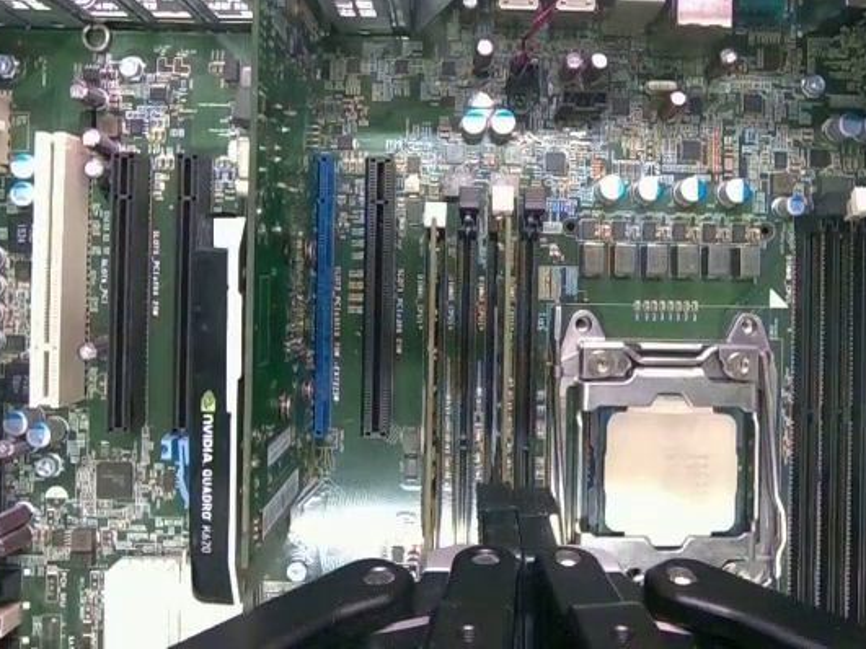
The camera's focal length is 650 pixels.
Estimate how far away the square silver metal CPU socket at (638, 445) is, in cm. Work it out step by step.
Physical size ≈ 7.6 cm
Opposite edges: (548, 443), (778, 449)
Apparent size = √((778 - 548)² + (449 - 443)²) = 230 px
Depth = focal length · physical size / apparent size = 650 · 7.6 / 230 = 21.5 cm
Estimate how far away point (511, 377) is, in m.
0.214
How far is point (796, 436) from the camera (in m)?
0.217
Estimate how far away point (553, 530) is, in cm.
13.1
